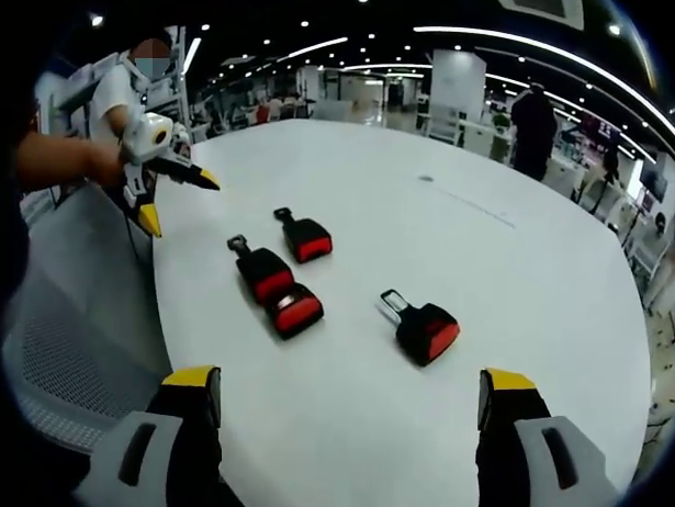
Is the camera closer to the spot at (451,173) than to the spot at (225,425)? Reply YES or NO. NO
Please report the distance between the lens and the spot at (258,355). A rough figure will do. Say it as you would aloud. twenty-one centimetres
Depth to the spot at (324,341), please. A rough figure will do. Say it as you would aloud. twenty-two centimetres
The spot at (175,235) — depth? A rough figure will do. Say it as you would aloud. thirty-eight centimetres
